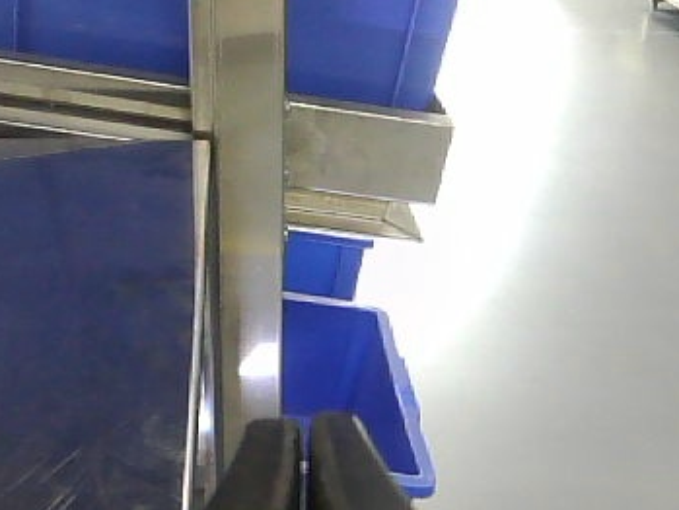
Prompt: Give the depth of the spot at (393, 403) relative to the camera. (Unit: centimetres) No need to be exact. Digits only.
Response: 115

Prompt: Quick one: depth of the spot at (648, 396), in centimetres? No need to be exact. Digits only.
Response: 182

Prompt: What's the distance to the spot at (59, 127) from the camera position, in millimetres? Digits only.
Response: 676

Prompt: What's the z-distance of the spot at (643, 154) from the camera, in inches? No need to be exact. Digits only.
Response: 116

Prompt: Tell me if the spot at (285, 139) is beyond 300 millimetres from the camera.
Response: yes

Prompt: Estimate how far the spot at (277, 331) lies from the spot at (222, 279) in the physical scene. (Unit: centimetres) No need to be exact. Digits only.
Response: 6

